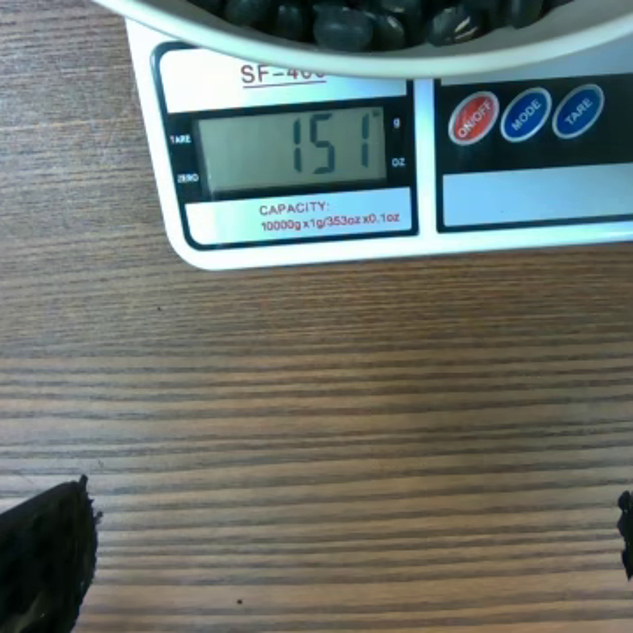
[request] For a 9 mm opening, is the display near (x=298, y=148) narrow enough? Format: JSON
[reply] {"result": false}
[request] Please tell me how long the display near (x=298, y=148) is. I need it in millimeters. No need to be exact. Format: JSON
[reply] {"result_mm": 50}
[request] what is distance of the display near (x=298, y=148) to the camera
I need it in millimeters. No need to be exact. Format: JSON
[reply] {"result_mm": 158}
